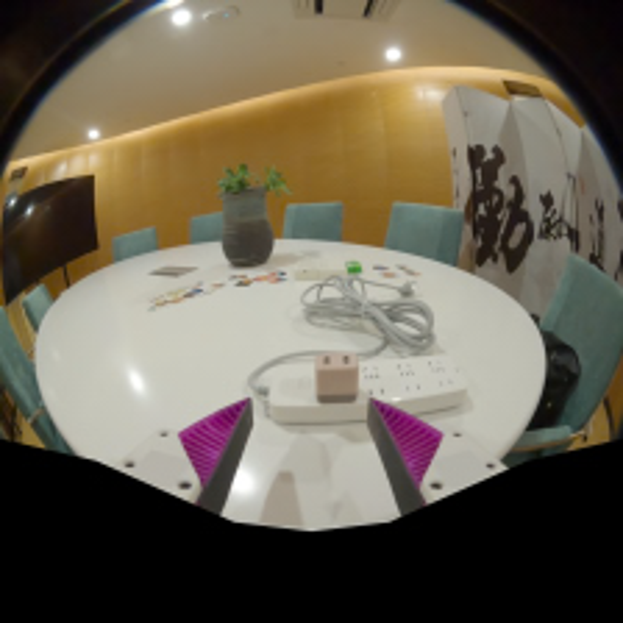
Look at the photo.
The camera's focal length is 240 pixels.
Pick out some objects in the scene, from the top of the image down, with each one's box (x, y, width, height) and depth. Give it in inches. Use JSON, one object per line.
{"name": "green leafy plant", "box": [217, 164, 75, 33], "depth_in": 28.3}
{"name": "dark gray vase", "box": [220, 186, 53, 81], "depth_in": 31.2}
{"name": "teal chair", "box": [384, 203, 80, 64], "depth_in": 48.9}
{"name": "teal chair", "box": [284, 203, 58, 39], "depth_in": 68.2}
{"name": "teal chair", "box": [189, 211, 33, 34], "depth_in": 73.7}
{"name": "teal chair", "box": [111, 228, 48, 33], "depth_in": 67.9}
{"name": "white power strip", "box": [292, 259, 56, 22], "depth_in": 27.1}
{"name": "small green box", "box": [345, 261, 17, 14], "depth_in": 28.2}
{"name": "pink power adapter", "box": [314, 353, 45, 50], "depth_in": 8.4}
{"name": "white power strip", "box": [270, 356, 197, 70], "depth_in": 9.4}

